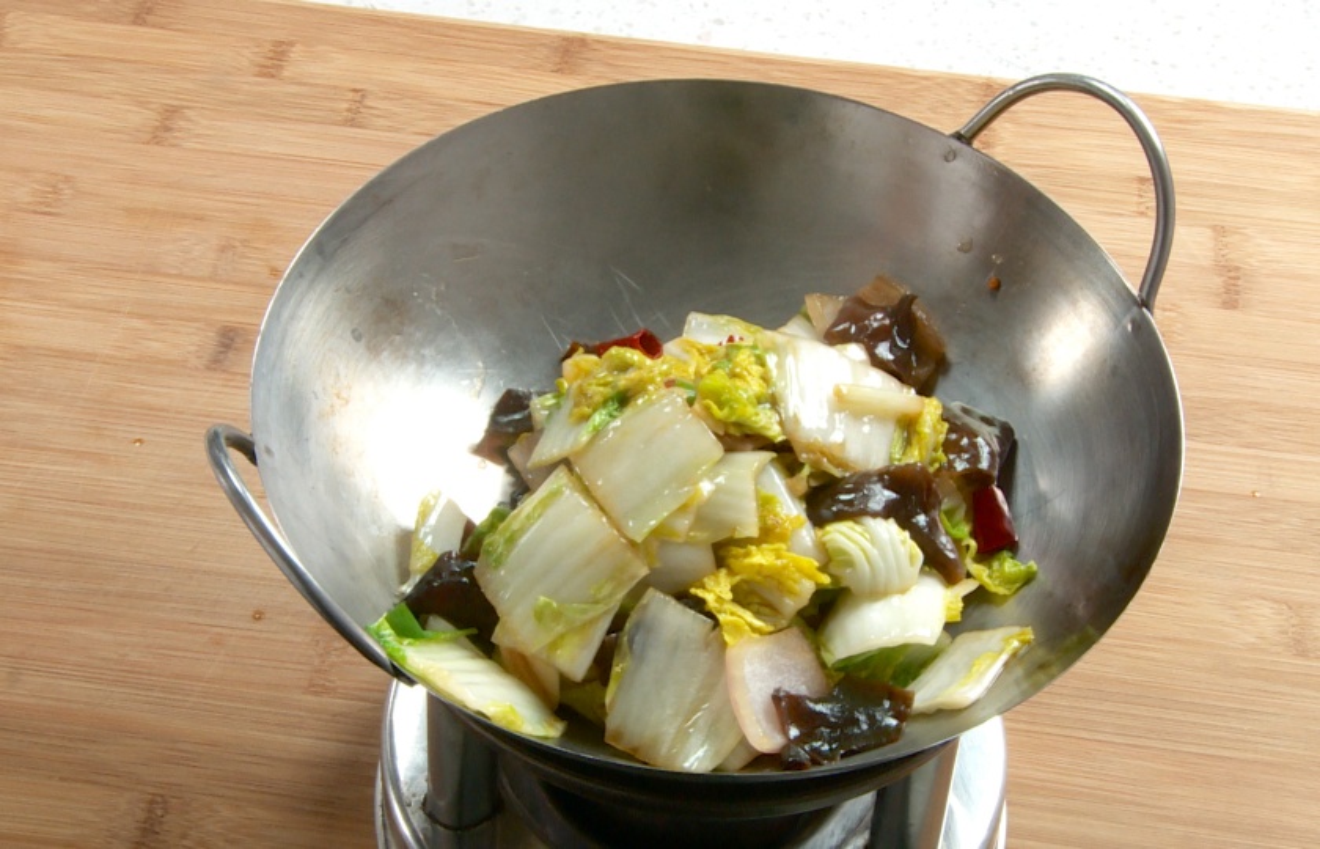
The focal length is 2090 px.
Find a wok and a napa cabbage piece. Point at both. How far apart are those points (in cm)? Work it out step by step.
Wok: at (711, 247), depth ≈ 67.7 cm
Napa cabbage piece: at (557, 574), depth ≈ 56.5 cm
Gap in the image plane ≈ 10.7 cm
Depth gap = 67.7 − 56.5 = 11.2 cm
Total distance = √(gap in the image plane² + depth gap²) = √(10.7² + 11.2²) = 15.5 cm
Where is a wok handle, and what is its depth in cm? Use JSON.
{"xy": [278, 544], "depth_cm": 50.4}
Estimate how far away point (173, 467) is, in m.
0.702
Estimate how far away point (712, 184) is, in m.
0.668
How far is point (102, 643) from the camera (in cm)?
65.7
